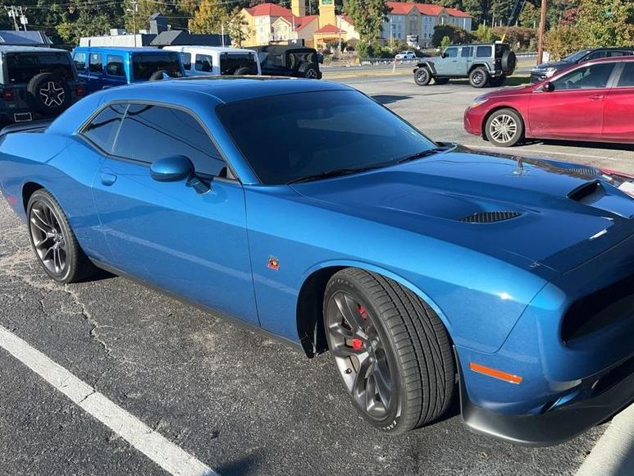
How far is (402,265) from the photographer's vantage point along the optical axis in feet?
7.66

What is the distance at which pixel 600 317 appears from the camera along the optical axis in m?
2.21

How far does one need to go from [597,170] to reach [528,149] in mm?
6425

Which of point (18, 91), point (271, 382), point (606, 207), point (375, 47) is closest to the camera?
point (606, 207)

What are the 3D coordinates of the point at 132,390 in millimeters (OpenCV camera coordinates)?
(-960, 792, 3142)

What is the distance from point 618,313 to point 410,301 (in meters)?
0.79

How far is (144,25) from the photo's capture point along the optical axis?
81135 millimetres

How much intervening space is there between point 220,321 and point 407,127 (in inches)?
69.6

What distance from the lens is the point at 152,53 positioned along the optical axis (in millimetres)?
14146

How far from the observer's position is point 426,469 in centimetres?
242

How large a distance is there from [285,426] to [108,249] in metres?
1.84

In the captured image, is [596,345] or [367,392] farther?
[367,392]

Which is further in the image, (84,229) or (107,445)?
(84,229)

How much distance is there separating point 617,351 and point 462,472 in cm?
77

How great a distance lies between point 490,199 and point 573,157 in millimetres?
6849

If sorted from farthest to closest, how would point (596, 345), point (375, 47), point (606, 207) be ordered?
point (375, 47), point (606, 207), point (596, 345)

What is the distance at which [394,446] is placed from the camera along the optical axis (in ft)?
8.41

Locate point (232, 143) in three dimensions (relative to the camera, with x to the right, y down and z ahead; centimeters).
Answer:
(-44, -50, 317)

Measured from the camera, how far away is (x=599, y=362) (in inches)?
83.3

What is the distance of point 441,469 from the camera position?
2.41 metres

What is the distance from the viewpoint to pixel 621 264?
7.29ft

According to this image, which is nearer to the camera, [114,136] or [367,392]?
[367,392]

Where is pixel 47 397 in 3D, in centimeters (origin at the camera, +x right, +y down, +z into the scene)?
(-138, 82, 310)
